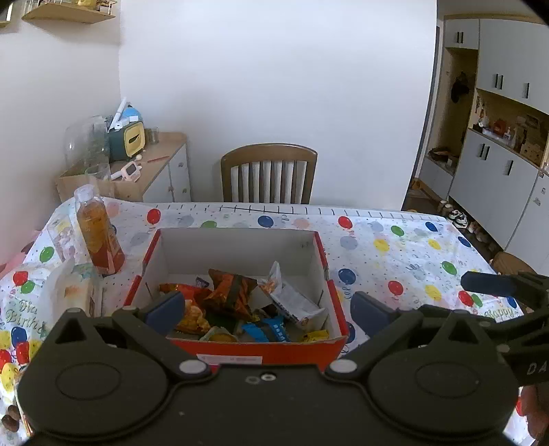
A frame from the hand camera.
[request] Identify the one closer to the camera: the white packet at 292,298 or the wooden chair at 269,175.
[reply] The white packet.
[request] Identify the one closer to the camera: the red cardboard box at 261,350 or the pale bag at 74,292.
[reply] The red cardboard box.
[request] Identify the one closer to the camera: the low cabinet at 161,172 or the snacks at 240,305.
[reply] The snacks.
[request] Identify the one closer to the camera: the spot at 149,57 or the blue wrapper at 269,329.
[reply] The blue wrapper at 269,329.
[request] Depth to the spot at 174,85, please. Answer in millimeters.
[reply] ~975 millimeters.
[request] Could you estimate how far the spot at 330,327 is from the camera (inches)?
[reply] ~12.1 inches.
